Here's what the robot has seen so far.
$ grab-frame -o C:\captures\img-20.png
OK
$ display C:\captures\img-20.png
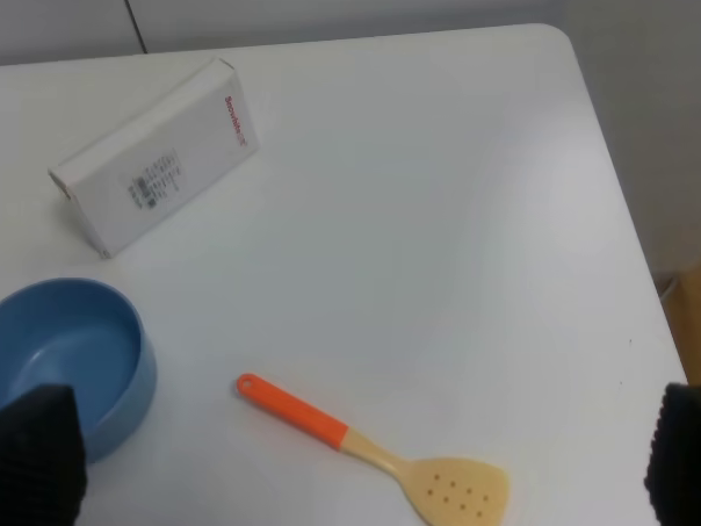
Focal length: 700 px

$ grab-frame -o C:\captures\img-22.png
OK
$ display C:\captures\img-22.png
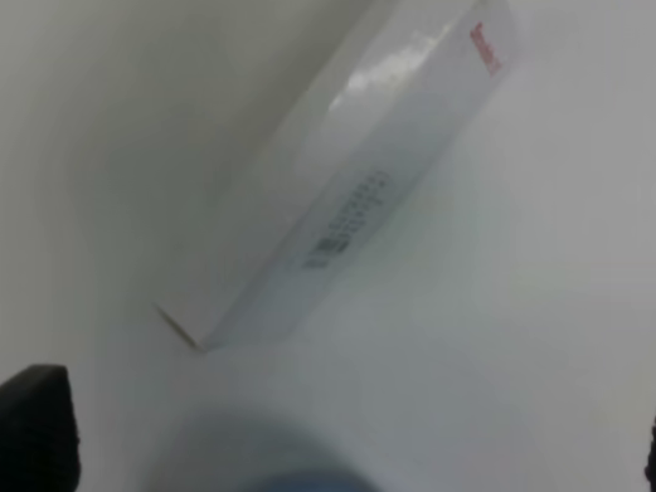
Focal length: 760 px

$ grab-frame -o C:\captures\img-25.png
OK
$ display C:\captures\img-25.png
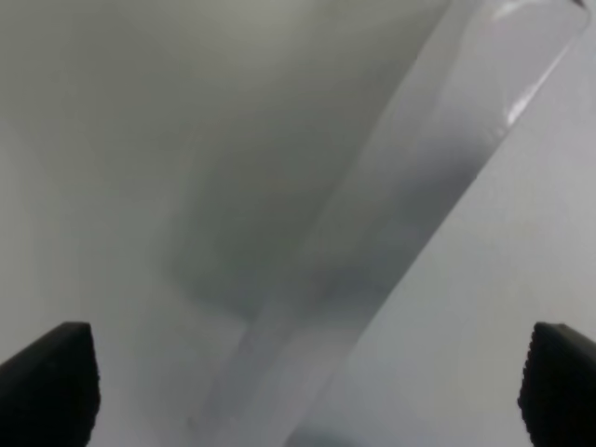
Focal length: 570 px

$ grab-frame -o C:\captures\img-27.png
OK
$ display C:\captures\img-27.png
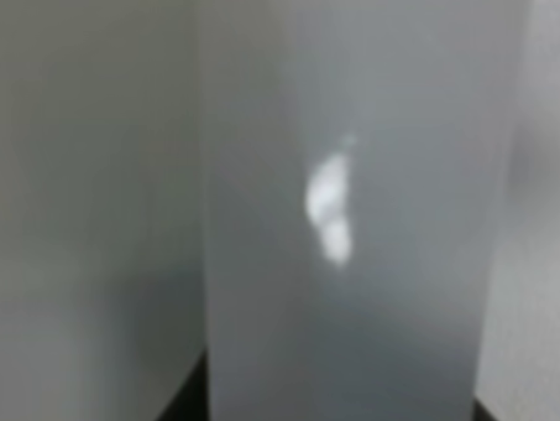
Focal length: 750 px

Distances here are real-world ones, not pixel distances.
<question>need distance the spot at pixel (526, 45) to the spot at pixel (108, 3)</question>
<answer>7.4 cm</answer>
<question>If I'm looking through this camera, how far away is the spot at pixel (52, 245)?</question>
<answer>15.4 cm</answer>
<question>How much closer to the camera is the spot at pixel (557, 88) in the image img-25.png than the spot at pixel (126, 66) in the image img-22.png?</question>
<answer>14.8 cm</answer>
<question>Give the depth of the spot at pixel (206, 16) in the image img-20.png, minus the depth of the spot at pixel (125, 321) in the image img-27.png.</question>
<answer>52.6 cm</answer>
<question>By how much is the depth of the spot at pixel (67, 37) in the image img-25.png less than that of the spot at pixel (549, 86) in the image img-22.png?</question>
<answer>6.8 cm</answer>
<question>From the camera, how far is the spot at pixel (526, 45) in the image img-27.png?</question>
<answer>12.9 cm</answer>
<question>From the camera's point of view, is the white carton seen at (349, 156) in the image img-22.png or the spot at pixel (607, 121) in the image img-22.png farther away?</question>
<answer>the spot at pixel (607, 121) in the image img-22.png</answer>
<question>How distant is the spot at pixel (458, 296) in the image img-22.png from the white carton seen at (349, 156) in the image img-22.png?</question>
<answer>9.4 cm</answer>
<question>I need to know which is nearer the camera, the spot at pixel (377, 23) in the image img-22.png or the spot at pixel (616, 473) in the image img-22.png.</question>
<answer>the spot at pixel (377, 23) in the image img-22.png</answer>
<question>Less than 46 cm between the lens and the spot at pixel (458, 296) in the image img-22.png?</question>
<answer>yes</answer>
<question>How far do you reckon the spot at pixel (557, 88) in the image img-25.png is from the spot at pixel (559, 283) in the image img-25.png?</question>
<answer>6.9 cm</answer>
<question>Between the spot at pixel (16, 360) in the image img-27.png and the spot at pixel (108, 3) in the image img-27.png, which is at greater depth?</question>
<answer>the spot at pixel (16, 360) in the image img-27.png</answer>
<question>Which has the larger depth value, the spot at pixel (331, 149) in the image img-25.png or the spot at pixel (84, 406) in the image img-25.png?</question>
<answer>the spot at pixel (331, 149) in the image img-25.png</answer>
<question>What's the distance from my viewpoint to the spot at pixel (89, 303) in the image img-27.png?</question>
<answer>15.7 cm</answer>
